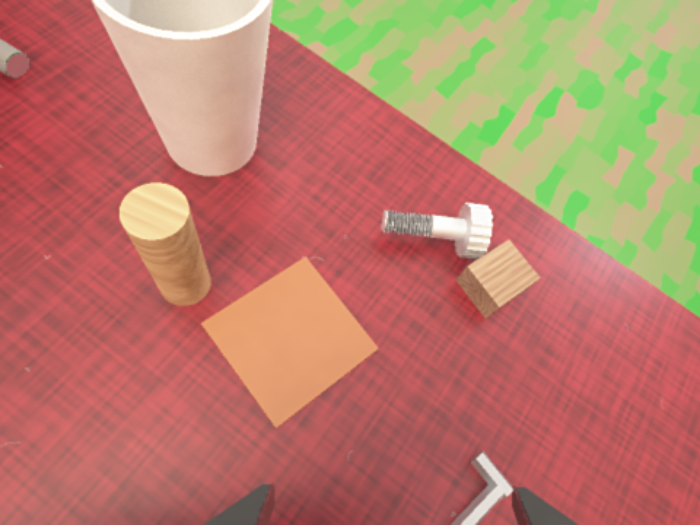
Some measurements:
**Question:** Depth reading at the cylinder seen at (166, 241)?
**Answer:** About 189 millimeters.

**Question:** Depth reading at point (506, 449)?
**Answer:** About 240 millimeters.

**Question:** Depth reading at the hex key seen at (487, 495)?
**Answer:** About 224 millimeters.

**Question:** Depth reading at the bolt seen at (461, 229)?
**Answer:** About 263 millimeters.

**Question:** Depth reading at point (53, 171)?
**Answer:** About 269 millimeters.

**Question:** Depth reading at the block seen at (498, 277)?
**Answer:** About 255 millimeters.

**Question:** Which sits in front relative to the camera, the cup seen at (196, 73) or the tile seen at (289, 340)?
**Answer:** The cup.

